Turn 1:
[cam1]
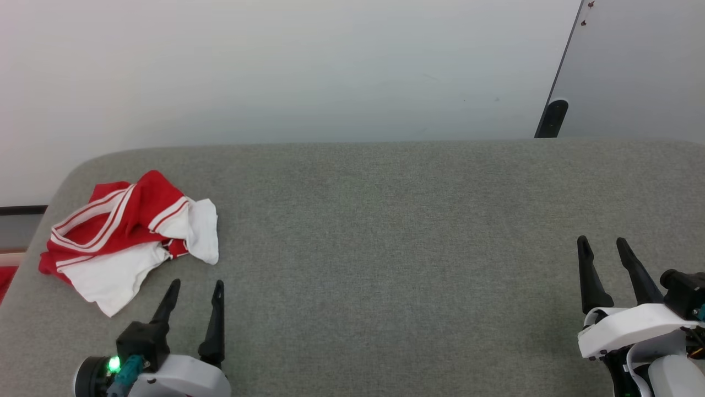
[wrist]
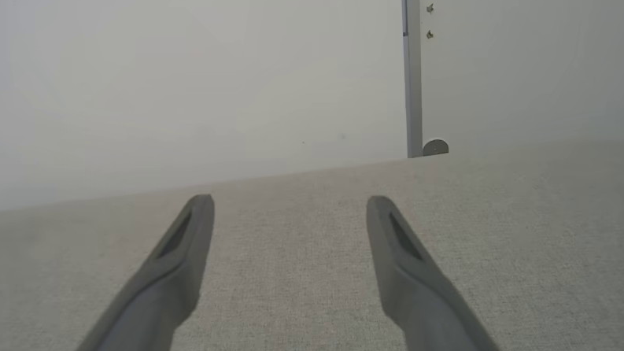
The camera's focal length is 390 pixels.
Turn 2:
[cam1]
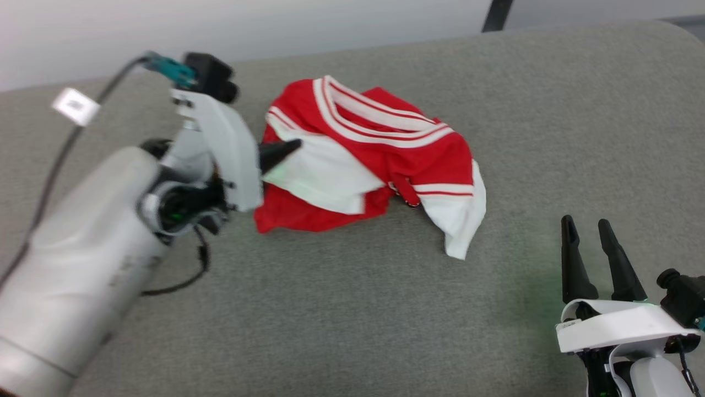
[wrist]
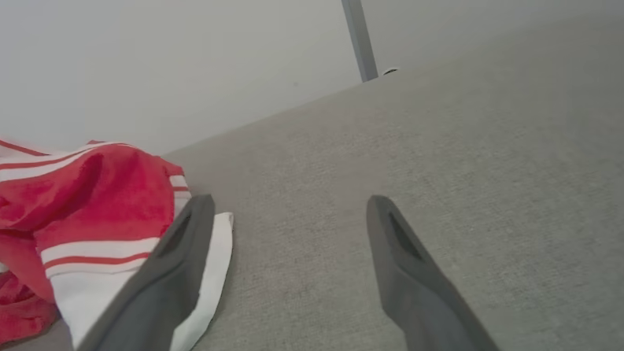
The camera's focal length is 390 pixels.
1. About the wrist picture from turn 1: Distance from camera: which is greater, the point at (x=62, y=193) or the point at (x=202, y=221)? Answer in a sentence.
The point at (x=62, y=193), it's more distant.
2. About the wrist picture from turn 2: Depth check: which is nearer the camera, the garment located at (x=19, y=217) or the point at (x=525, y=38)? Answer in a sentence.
That would be the garment located at (x=19, y=217).
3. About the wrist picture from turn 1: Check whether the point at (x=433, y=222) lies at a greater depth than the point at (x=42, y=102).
no
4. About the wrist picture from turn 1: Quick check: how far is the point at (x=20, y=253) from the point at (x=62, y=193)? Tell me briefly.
roughly 12.4 in
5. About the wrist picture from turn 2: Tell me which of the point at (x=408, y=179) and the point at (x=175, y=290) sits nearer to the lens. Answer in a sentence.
Pretty sure it's the point at (x=175, y=290).
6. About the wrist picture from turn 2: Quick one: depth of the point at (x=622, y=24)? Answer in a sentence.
It's roughly 13.3 in from the lens.
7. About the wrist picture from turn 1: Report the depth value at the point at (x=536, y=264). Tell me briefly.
11.0 in or so.
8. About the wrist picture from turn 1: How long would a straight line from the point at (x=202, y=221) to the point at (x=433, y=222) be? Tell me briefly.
Somewhere around 10.2 in.
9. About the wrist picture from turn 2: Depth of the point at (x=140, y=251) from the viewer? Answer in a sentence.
Its depth is about 7.8 in.
